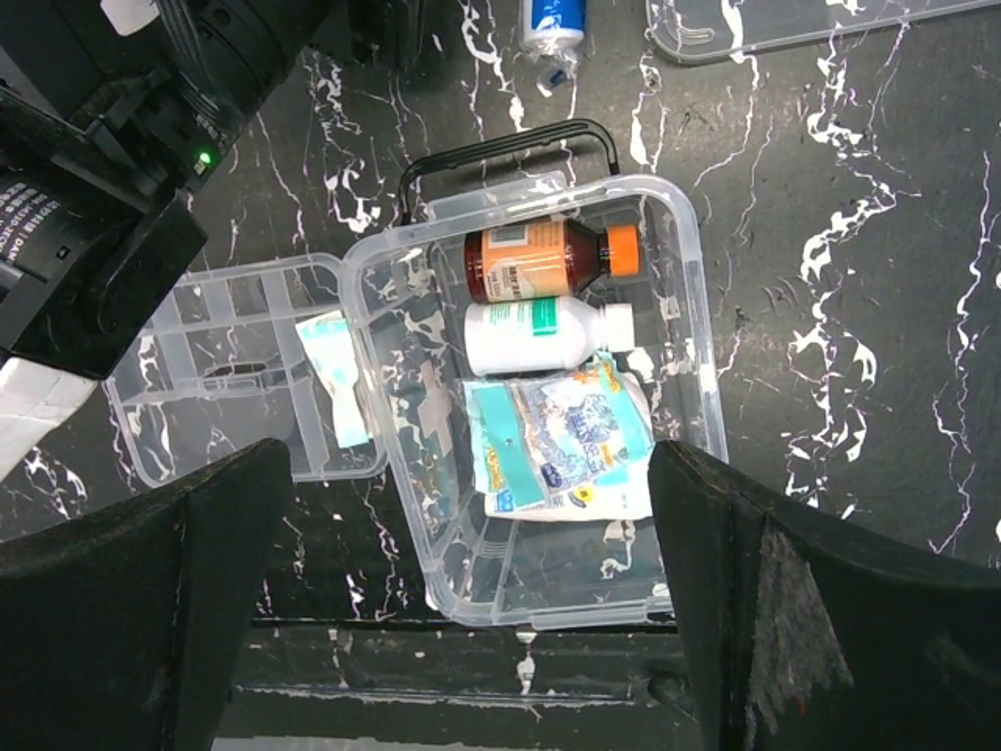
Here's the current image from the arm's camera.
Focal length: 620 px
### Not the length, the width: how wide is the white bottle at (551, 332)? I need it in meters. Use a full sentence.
The width across the white bottle at (551, 332) works out to 0.042 meters.

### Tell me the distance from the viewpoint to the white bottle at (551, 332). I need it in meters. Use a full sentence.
In this image, the depth of the white bottle at (551, 332) is roughly 0.360 meters.

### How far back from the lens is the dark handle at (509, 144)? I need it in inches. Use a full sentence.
The dark handle at (509, 144) sits 14.7 inches from the camera.

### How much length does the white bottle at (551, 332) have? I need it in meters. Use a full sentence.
The length of the white bottle at (551, 332) is about 0.099 meters.

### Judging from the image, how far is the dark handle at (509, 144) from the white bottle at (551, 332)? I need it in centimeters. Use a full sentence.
The actual distance between the dark handle at (509, 144) and the white bottle at (551, 332) is close to 11.8 centimeters.

